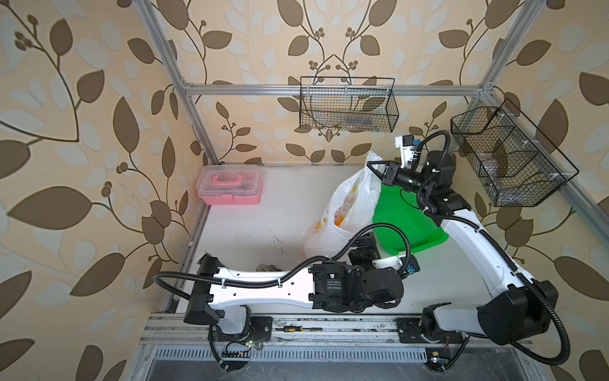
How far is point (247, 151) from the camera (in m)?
1.214
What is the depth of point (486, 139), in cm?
89.0
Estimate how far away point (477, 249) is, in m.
0.469
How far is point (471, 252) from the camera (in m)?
0.485
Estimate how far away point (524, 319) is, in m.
0.403
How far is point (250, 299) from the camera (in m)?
0.397
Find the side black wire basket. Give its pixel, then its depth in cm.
(517, 164), 74.6 cm
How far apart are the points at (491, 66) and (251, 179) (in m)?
1.038
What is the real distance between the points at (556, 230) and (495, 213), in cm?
22.4
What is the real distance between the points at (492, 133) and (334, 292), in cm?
86.0
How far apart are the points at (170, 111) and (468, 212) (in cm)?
103.9
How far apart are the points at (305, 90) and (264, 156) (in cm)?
44.3
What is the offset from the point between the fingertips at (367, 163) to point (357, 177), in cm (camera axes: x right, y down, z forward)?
-2.7, 4.2, 1.5
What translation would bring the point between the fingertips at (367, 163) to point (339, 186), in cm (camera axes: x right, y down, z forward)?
-8.1, 6.9, 2.1
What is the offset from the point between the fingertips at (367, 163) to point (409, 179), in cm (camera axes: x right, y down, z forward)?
9.5, 5.1, -8.8
